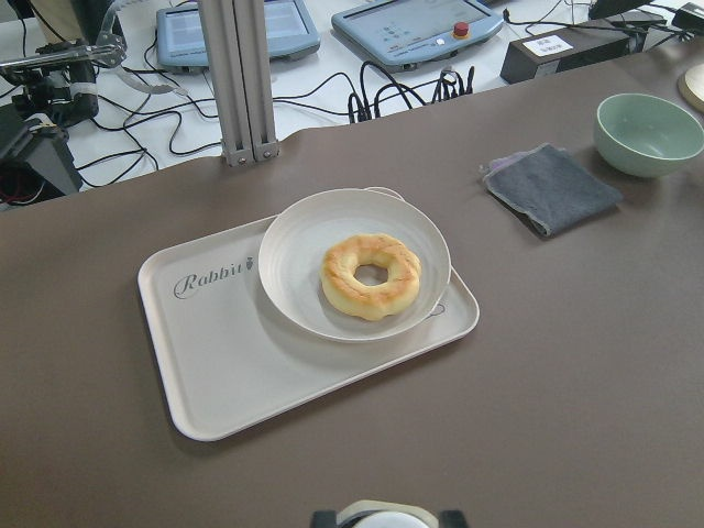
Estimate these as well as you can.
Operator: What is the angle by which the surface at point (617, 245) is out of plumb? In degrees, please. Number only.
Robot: 90
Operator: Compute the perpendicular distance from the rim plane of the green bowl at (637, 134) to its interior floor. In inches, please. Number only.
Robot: 1.6
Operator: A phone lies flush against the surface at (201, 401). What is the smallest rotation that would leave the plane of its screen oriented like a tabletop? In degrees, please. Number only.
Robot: 1
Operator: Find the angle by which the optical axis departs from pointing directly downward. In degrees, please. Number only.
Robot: 37
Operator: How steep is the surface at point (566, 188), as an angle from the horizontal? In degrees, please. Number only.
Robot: 0
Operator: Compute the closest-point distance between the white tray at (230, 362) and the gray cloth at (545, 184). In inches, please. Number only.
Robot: 4.7
